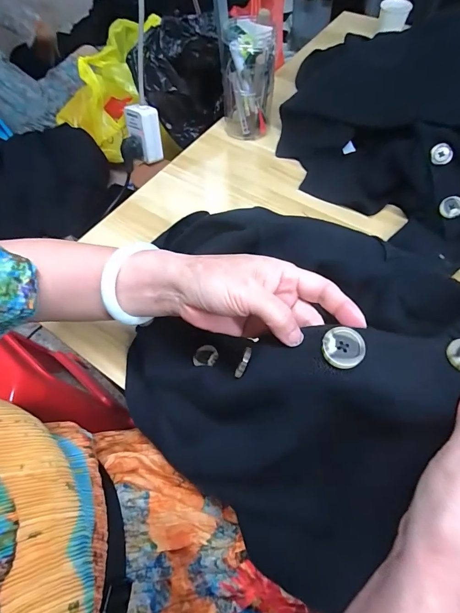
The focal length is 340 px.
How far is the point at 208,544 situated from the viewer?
435mm

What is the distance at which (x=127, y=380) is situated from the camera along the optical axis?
15.49 inches

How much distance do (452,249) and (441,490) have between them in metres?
0.35

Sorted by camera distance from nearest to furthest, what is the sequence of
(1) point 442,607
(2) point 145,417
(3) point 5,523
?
(1) point 442,607
(3) point 5,523
(2) point 145,417

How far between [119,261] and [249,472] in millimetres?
203

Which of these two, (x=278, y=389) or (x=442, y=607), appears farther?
(x=278, y=389)

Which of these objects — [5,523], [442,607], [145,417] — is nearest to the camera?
[442,607]

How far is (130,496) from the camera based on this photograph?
0.38 m

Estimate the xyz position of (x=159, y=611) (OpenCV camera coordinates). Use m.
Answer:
(-0.069, 0.299, 0.335)

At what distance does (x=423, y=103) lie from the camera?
48.3 cm

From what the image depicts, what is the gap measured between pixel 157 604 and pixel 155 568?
0.097 ft

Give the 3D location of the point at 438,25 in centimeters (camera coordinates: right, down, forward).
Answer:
(32.4, -43.5, 53.0)

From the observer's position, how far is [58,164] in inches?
29.20

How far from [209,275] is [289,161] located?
1.378 feet

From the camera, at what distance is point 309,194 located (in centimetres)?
54.0

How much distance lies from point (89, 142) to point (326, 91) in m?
0.53

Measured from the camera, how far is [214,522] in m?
0.43

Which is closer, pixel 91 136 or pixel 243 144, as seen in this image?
pixel 243 144

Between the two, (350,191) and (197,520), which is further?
(350,191)

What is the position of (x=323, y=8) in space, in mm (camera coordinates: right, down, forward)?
(540, -1726, 1980)

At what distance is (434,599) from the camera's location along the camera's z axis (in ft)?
0.54

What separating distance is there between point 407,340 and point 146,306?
19.5 centimetres

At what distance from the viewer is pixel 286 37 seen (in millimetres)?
2285
